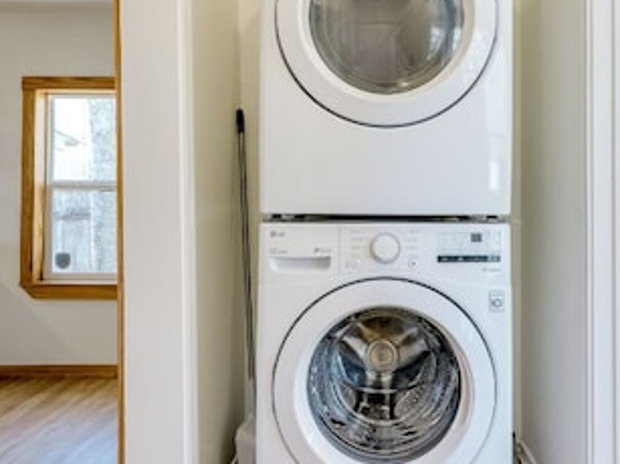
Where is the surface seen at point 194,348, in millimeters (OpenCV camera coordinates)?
(-309, 314, 1869)

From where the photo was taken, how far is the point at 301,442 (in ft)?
5.61

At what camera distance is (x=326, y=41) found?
1723mm

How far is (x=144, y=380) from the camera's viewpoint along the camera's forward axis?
1.78 metres

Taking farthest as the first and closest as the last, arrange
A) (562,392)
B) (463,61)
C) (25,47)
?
1. (25,47)
2. (562,392)
3. (463,61)

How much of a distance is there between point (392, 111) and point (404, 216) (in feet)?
0.91

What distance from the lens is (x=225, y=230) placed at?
230 centimetres

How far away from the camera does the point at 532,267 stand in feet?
7.32

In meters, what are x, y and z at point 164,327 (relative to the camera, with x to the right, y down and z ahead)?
(-0.37, 0.24, 1.76)

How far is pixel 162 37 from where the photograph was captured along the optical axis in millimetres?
1694

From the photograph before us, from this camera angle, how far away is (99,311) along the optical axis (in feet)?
14.3

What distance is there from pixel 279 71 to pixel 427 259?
619 millimetres

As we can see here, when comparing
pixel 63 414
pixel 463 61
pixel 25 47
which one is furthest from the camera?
pixel 25 47

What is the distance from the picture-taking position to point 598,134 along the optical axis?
156 centimetres

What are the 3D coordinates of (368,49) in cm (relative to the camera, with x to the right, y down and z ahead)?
(17, -51, 175)

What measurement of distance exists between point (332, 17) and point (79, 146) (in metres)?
3.18

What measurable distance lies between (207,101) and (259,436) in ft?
3.22

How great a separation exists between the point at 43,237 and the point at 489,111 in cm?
362

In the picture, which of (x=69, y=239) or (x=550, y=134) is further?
(x=69, y=239)

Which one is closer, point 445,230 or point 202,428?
point 445,230

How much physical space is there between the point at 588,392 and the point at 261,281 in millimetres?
888

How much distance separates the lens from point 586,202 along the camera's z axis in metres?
1.61

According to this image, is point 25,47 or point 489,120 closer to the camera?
point 489,120
